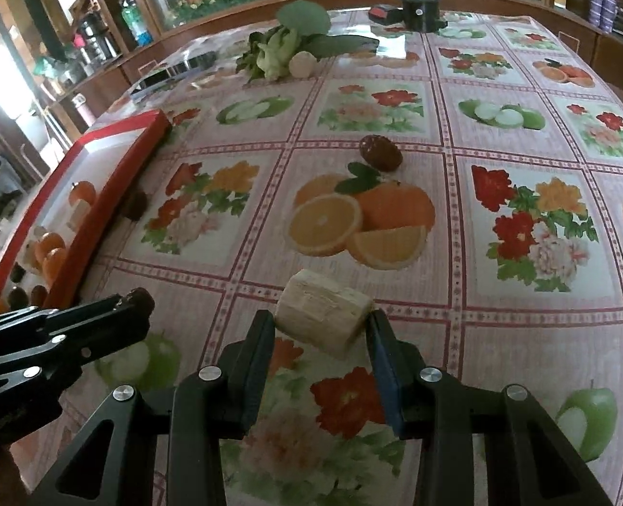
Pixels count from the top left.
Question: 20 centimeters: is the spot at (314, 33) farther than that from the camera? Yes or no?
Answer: Yes.

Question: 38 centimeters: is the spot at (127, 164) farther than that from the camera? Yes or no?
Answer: No.

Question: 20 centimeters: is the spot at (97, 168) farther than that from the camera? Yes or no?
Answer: Yes.

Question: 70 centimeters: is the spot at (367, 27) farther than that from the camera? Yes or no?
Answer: No.

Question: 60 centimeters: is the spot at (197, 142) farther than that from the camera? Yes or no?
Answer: No.

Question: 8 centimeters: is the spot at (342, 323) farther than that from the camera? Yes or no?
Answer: Yes.

